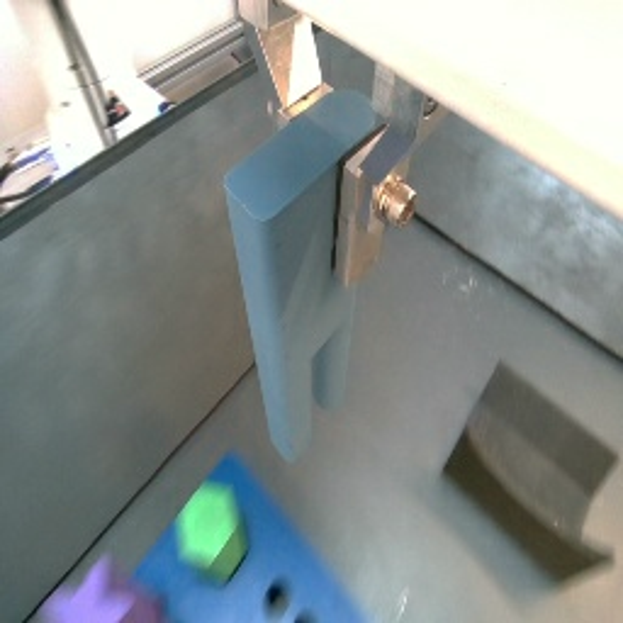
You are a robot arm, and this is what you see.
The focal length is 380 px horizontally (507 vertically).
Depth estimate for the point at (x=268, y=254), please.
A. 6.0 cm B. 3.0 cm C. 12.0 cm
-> C
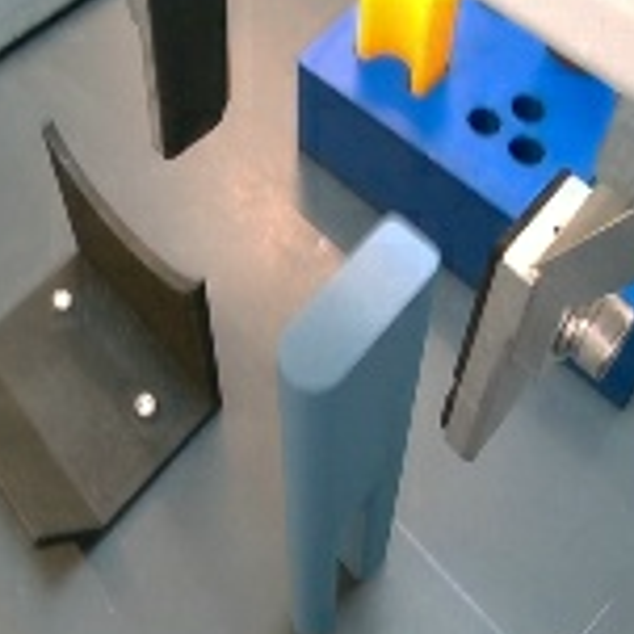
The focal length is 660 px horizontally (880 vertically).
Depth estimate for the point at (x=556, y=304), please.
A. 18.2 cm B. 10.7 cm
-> B
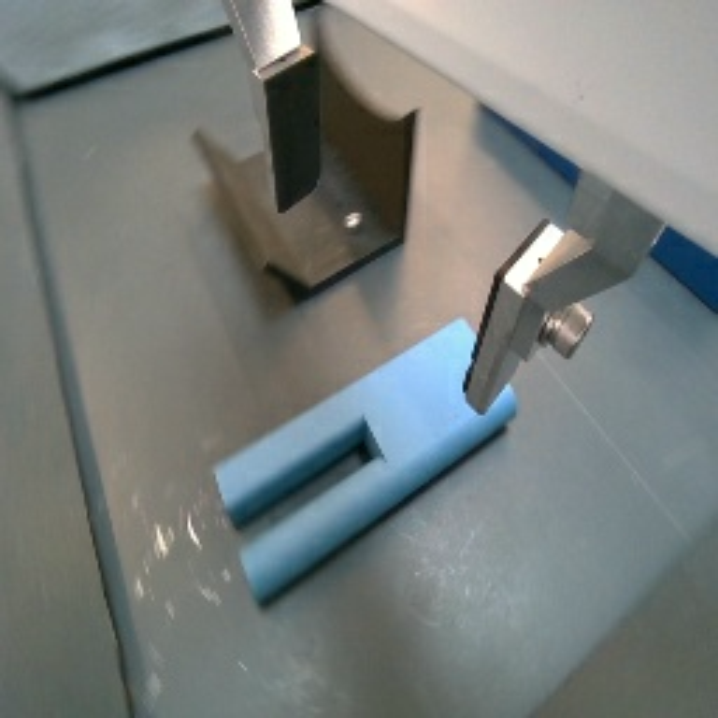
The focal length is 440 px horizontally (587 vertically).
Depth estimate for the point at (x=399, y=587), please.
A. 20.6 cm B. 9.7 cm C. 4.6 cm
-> A
